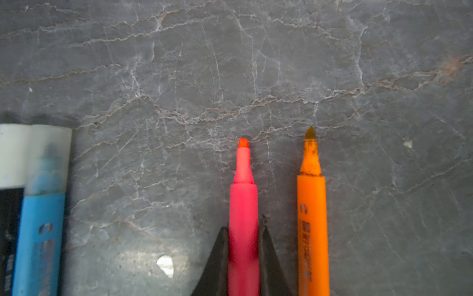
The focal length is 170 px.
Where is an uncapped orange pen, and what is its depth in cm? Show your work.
Location: (312, 217)
Endpoints: (297, 211), (326, 211)
Size in pixels = 326 - 297 = 29 px
True size ≈ 1.5 cm
Distance from the camera = focal length · true size / size in pixels = 170 · 1.5 / 29 = 8.8 cm
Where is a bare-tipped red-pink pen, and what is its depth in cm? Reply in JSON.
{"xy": [243, 200], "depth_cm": 8.5}
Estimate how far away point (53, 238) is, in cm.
9.0
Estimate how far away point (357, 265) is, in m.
0.097
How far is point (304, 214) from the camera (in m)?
0.090
